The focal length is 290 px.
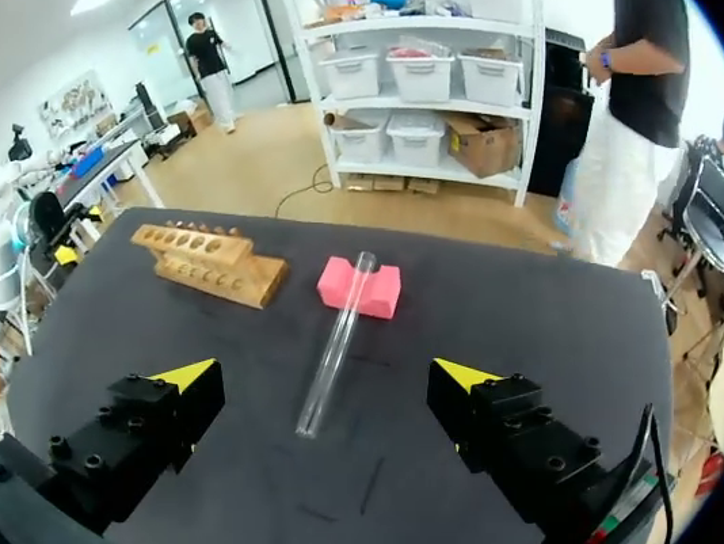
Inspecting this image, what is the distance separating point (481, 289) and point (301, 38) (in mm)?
1432

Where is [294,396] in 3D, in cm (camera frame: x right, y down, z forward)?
(-6.4, 12.5, 26.1)

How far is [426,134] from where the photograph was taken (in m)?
1.325

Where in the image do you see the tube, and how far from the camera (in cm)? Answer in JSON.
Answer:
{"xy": [339, 333], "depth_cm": 29.9}

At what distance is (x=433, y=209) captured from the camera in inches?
60.58

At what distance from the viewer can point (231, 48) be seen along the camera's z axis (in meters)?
2.886

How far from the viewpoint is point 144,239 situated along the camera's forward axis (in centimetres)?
32.7

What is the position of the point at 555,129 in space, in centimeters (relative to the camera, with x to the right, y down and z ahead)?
(106.8, -74.5, 114.5)

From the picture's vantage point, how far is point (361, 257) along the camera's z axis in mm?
315

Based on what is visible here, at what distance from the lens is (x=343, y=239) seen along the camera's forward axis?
1.273 feet

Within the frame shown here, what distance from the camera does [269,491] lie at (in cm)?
19.8

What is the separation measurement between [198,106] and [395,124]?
3.477 meters

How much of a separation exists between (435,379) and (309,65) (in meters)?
1.523

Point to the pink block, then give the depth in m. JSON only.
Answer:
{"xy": [381, 295], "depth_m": 0.280}

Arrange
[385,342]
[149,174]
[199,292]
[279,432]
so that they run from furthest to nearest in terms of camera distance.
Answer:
[149,174] > [199,292] > [385,342] > [279,432]

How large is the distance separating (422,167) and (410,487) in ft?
5.060

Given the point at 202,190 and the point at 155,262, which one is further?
the point at 202,190

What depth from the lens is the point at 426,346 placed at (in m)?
0.281

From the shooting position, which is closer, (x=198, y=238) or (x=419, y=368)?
(x=419, y=368)
